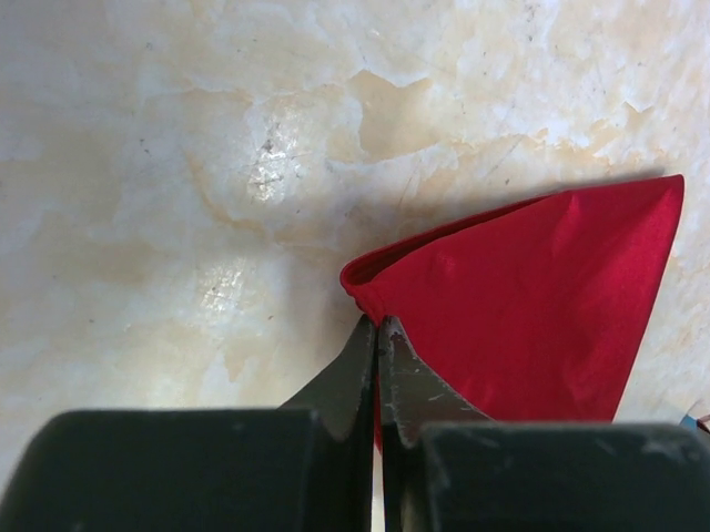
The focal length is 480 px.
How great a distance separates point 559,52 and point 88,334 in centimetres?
19.8

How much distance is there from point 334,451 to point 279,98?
0.120m

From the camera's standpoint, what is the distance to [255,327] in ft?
0.567

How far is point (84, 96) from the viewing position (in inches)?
4.64

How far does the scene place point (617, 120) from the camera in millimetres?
226

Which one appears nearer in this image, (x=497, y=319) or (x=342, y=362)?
(x=342, y=362)

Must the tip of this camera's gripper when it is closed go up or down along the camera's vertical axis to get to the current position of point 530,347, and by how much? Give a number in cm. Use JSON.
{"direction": "down", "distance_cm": 2.5}

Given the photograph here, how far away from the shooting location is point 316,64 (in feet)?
0.467

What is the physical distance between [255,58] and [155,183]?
0.044m

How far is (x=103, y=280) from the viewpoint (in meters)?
0.139

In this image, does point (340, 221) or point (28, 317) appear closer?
point (28, 317)

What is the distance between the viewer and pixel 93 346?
5.74 inches

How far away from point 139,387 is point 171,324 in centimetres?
2.5

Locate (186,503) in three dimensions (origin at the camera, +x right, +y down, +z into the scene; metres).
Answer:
(-0.010, 0.015, 0.030)

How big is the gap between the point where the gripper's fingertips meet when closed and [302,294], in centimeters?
4.0

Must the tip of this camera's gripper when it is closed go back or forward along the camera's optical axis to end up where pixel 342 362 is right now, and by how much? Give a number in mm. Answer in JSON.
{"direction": "back", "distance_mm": 45}

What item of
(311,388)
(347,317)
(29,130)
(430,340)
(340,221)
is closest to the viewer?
(311,388)

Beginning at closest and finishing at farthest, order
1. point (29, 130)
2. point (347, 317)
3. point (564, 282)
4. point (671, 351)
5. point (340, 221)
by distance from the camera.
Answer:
point (29, 130), point (340, 221), point (347, 317), point (564, 282), point (671, 351)

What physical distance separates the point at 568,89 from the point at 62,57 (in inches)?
7.23

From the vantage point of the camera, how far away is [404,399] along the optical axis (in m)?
0.083

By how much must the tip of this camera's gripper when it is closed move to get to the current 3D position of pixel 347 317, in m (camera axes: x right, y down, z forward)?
(-0.010, 0.001, 0.044)

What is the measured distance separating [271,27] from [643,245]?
9.33 inches

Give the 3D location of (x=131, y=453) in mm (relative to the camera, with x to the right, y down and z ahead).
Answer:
(-15, 13, 32)

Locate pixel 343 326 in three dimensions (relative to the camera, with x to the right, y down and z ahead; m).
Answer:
(-0.004, 0.024, 0.194)

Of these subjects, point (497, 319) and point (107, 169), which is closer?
point (107, 169)

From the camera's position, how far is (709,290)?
39.5 centimetres

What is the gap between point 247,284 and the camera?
0.163 m
